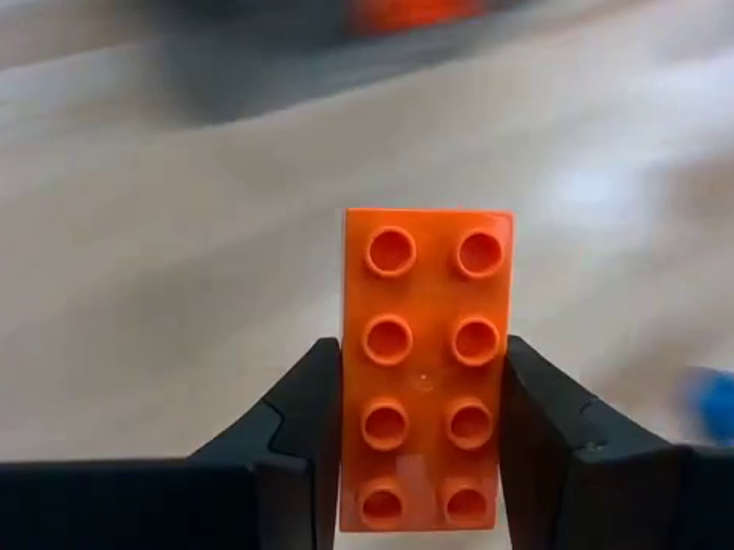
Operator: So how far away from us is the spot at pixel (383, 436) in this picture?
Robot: Approximately 8.9 cm.
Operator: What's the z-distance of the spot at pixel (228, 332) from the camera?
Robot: Somewhere near 20.4 cm.
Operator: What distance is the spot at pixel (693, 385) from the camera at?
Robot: 31.0 cm, roughly.
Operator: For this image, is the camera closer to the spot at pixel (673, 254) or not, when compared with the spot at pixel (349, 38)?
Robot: No.
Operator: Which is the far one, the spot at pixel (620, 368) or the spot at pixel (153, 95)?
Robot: The spot at pixel (620, 368) sits farther back.
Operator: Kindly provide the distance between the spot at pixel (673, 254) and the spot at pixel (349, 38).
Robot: 24.0 cm or so.
